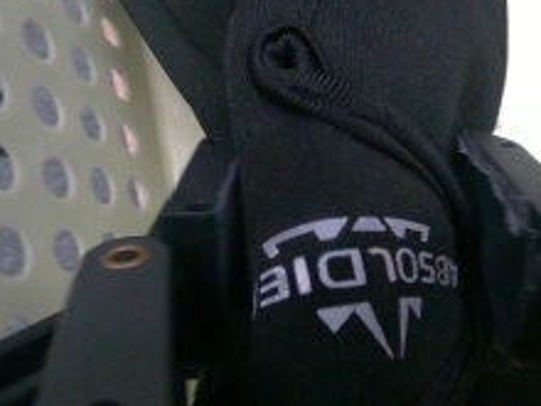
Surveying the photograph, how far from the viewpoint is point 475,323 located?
82mm

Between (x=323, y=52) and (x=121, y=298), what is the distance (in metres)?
0.046

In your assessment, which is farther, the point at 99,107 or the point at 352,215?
the point at 99,107

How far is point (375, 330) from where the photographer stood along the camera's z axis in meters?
0.071

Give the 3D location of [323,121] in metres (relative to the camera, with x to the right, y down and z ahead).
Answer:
(0.008, -0.012, 0.080)

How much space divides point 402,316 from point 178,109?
0.103 m

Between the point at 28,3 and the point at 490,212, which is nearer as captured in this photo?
the point at 490,212

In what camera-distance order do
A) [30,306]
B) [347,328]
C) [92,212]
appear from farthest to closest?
[92,212] → [30,306] → [347,328]

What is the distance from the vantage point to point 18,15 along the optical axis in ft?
0.362

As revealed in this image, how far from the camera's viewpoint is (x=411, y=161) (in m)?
0.081

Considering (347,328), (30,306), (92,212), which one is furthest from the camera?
(92,212)

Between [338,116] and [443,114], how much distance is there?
0.067 ft

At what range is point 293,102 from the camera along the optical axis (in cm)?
8.0

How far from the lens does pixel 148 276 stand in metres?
0.071

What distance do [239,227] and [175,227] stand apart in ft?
0.035

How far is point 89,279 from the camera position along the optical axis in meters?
0.072

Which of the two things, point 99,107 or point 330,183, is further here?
point 99,107

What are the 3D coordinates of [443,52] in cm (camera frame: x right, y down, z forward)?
(3.0, -2.6, 8.8)

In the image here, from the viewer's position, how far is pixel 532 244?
2.79 inches

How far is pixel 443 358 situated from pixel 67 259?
0.073m

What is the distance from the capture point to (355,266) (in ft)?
0.238

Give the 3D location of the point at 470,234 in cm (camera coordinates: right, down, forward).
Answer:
(3.3, 0.5, 8.5)

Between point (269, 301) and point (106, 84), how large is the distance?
8.6cm
